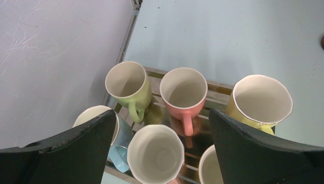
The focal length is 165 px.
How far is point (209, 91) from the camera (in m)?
0.385
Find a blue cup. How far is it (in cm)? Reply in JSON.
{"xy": [119, 155], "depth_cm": 24.8}
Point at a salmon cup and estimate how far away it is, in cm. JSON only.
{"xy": [183, 90], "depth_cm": 36.0}
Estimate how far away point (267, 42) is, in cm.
42.3
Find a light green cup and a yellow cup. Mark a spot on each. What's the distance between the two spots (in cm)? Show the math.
Light green cup: pixel (128, 82), depth ≈ 36.9 cm
Yellow cup: pixel (261, 100), depth ≈ 28.7 cm
Gap across the image ≈ 25.5 cm
Depth gap = 36.9 - 28.7 = 8.2 cm
Straight-line distance = √(gap across the image² + depth gap²) = √(25.5² + 8.2²) = 26.8 cm
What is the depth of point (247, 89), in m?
0.286
